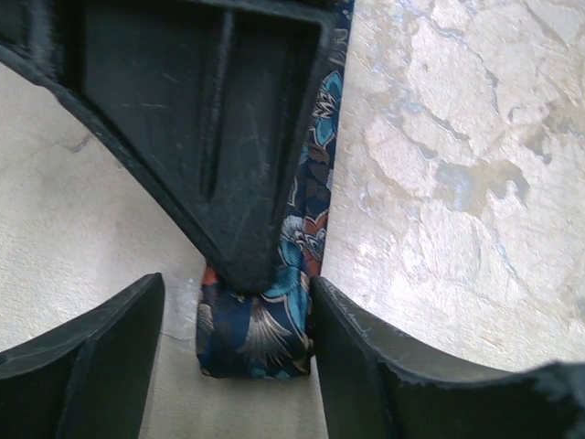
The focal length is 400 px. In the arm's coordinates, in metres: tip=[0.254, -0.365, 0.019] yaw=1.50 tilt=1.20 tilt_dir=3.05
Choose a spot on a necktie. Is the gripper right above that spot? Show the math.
Necktie: pixel (253, 326)
Where the gripper would land: (235, 286)
Gap right in the image ~ 0.006 m
Gap up in the image ~ -0.017 m
Image right, in the arm's axes = (cos(yaw), sin(yaw)) = (cos(1.50), sin(1.50)) = (0.071, 0.997)
Image up, in the arm's axes = (-sin(yaw), cos(yaw)) = (-0.997, 0.071)
Move = gap right * image right + gap up * image up = 0.006 * (0.071, 0.997) + (-0.017) * (-0.997, 0.071) = (0.017, 0.005) m
Target = tip + move = (0.254, -0.365) + (0.017, 0.005) = (0.271, -0.360) m
Distance to move = sqrt(0.017**2 + 0.005**2) = 0.018 m
Lined up (within 0.02 m)? 0.018 < 0.02, so yes
